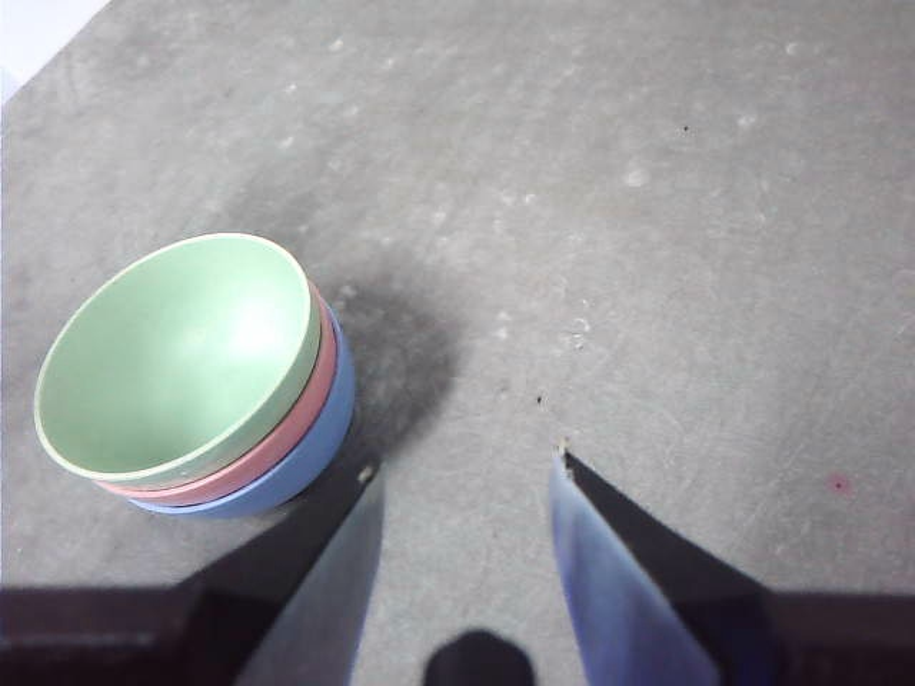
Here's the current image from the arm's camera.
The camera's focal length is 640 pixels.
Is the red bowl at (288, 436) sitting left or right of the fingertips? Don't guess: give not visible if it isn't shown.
left
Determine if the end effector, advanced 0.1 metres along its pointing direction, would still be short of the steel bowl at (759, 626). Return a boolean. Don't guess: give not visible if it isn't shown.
not visible
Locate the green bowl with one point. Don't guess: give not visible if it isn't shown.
(179, 359)
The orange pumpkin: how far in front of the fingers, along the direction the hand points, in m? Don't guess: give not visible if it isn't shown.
not visible
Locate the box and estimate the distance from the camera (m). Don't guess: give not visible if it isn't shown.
not visible
